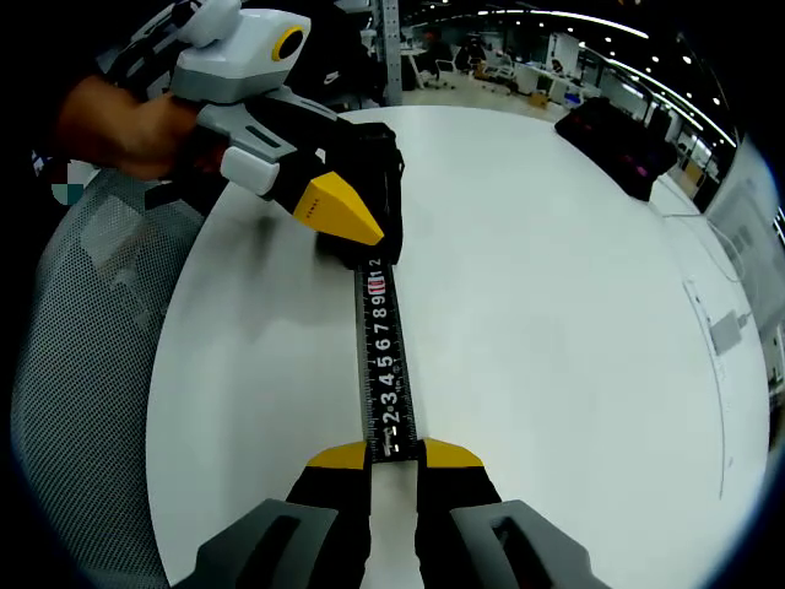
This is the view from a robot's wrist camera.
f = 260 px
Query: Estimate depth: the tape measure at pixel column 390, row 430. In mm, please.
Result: Roughly 108 mm
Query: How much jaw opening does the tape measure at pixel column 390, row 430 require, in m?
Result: Roughly 0.023 m
